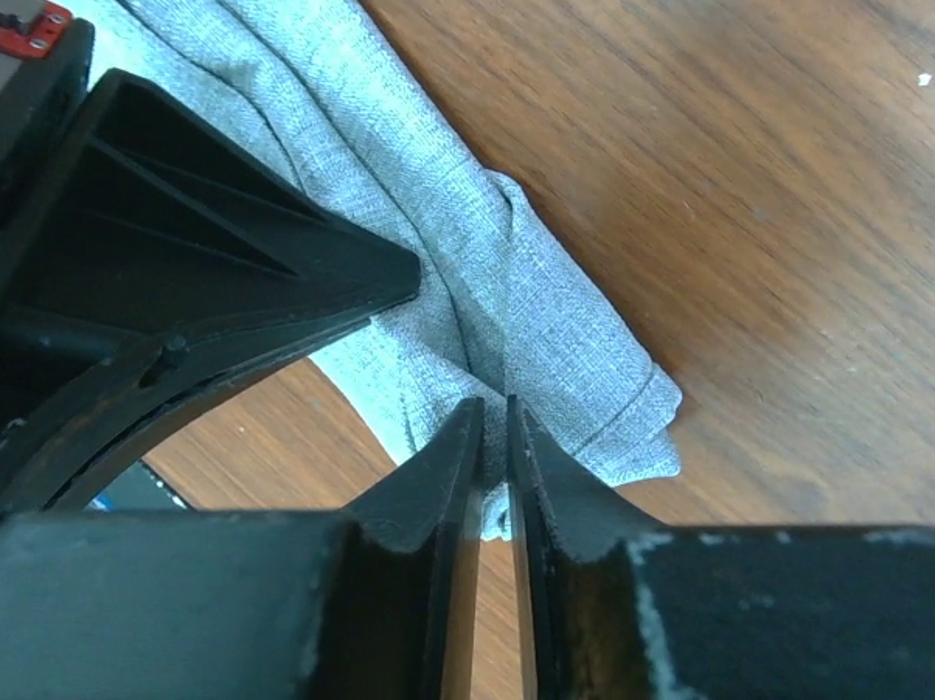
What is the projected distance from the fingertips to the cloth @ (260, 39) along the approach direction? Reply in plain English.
In the pointing direction, the distance still to close between the jaws and the cloth @ (260, 39) is 8.6 cm.
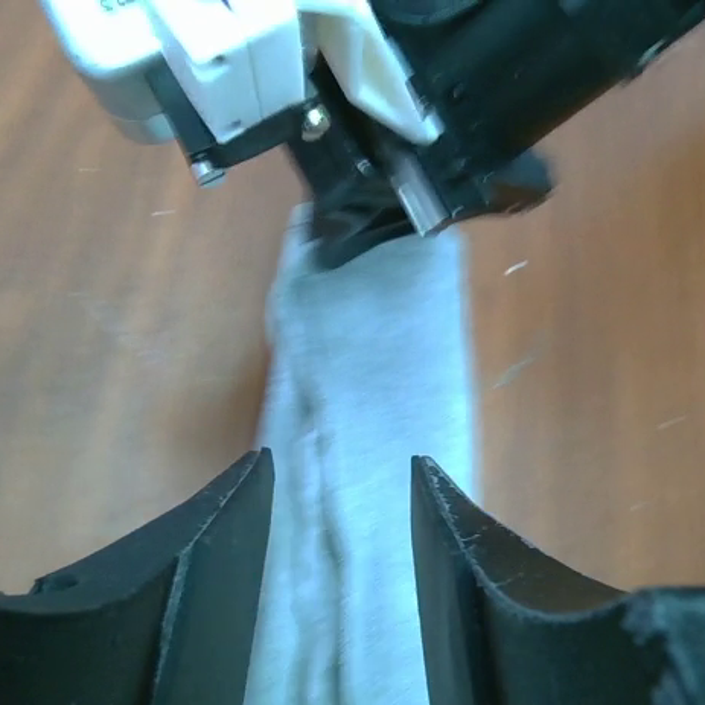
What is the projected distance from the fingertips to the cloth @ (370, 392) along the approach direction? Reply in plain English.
In the pointing direction, the distance still to close between the jaws and the cloth @ (370, 392) is 7.6 cm.
